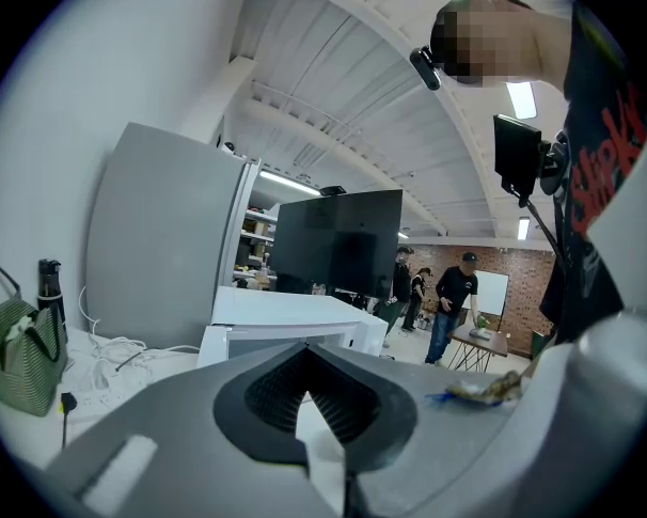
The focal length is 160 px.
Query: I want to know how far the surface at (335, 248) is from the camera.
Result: 1.22 m
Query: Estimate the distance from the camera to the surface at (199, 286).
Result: 0.49 m
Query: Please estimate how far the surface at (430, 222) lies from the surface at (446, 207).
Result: 0.68 m
